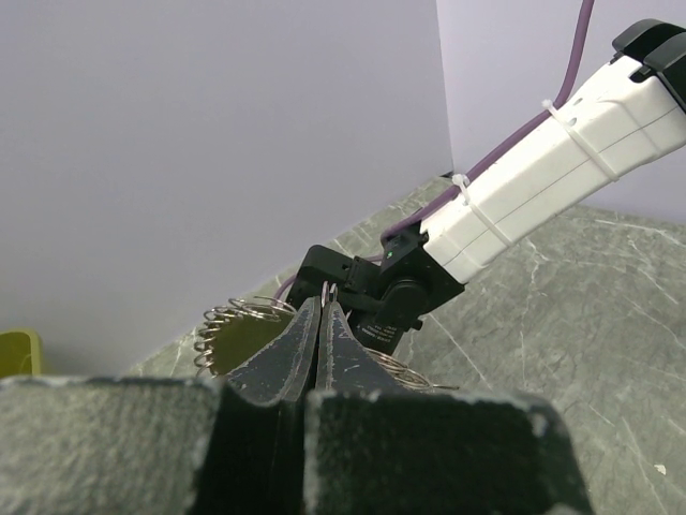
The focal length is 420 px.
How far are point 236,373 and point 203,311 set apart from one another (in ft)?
2.354

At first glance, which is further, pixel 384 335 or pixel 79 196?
pixel 79 196

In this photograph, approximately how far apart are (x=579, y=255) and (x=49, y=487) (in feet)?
2.436

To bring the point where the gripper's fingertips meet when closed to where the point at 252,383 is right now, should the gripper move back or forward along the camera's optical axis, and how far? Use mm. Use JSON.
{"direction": "back", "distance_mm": 72}

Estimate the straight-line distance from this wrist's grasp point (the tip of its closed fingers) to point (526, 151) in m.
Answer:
0.221

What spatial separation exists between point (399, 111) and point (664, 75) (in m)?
0.689

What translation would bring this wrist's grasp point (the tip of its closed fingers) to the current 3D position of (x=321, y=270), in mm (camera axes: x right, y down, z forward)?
(-13, -8, 237)

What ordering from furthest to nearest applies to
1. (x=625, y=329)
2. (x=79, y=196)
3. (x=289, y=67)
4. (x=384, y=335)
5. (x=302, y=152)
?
(x=302, y=152) > (x=289, y=67) > (x=79, y=196) > (x=625, y=329) > (x=384, y=335)

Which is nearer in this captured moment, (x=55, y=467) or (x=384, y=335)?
(x=55, y=467)

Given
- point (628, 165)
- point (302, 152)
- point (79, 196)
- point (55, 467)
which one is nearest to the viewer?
point (55, 467)

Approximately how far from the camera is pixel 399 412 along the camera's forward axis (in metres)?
0.032

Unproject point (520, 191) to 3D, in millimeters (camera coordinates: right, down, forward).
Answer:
(130, -50, 304)

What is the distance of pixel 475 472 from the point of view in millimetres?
30

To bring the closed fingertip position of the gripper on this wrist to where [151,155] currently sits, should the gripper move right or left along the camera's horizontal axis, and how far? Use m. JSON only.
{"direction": "left", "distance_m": 0.276}

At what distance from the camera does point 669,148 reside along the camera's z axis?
10.29 inches

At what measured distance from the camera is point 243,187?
0.728 meters

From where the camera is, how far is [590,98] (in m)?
0.272

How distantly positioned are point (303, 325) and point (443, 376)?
1.500 ft

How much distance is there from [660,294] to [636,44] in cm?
41.8

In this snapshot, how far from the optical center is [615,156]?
0.273m

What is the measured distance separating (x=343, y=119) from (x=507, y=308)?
18.15 inches

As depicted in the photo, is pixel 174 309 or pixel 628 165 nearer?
pixel 628 165

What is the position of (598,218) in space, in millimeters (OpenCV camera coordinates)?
(448, -73, 724)

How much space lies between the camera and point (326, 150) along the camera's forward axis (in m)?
0.808

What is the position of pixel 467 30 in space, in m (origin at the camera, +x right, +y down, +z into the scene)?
(0.250, -0.454, 0.823)

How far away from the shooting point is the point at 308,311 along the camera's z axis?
0.129 metres

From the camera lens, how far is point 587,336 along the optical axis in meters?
0.528
